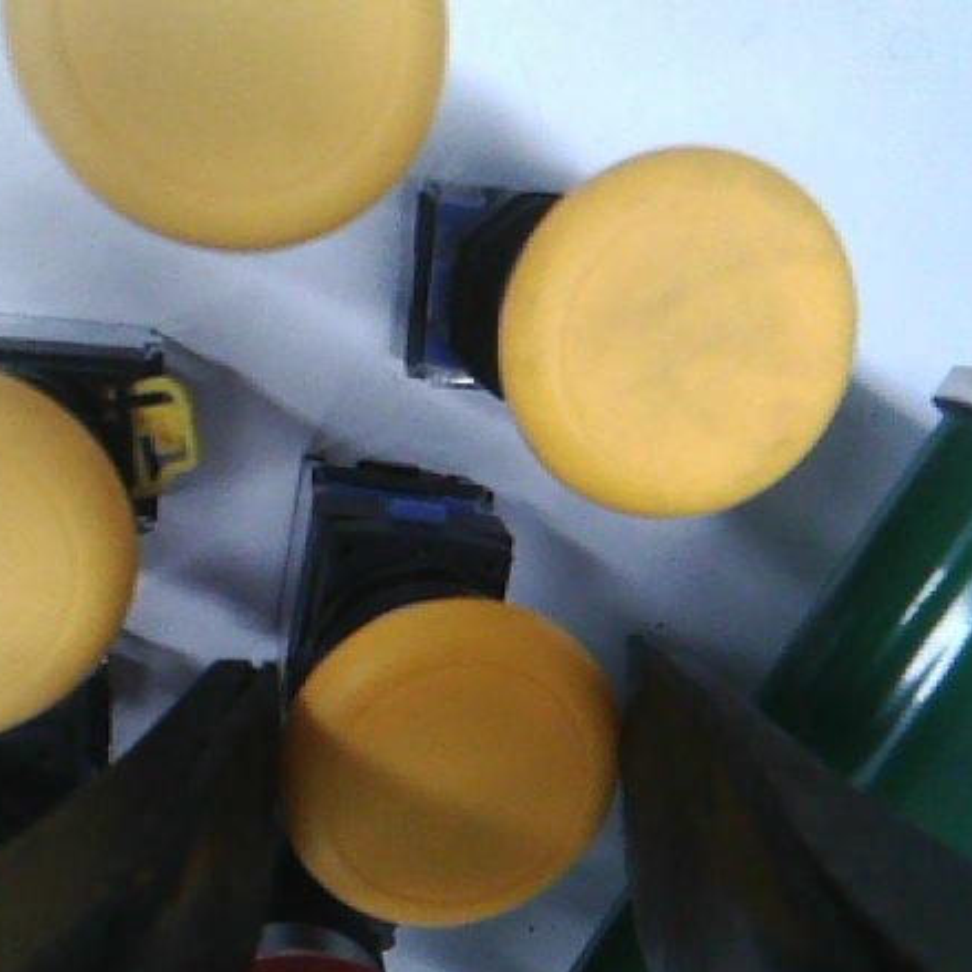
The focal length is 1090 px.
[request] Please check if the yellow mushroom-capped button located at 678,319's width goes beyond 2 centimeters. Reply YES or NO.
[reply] YES
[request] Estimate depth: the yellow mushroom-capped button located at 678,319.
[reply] 11.0 centimeters
